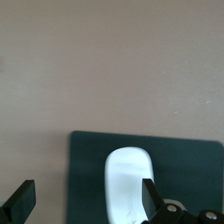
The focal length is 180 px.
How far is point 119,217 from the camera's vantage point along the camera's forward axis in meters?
0.231

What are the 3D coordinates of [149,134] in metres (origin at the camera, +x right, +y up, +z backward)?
(0.049, -0.030, -0.244)

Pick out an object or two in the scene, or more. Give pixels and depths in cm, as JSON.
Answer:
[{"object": "mouse", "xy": [128, 184], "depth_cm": 23.3}]

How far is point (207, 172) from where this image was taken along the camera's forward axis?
0.231 metres

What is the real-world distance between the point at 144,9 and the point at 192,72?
10.6cm

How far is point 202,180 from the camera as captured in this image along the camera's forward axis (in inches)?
9.12

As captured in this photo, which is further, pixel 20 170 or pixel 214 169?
pixel 20 170

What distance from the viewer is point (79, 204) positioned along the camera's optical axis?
0.259m

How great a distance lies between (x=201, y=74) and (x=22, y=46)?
0.267 metres

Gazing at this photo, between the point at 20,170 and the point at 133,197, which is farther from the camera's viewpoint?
the point at 20,170

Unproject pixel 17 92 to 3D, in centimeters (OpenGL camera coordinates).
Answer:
(-15.3, 3.2, -28.1)

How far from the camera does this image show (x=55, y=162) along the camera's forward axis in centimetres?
26.6

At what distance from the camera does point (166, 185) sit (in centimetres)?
23.9

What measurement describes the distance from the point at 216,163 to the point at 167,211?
16.0 centimetres

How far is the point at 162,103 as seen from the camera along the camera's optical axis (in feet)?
0.794

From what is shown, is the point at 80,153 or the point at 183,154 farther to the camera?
the point at 80,153

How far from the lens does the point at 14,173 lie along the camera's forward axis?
0.913 ft

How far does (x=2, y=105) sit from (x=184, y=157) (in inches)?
11.23
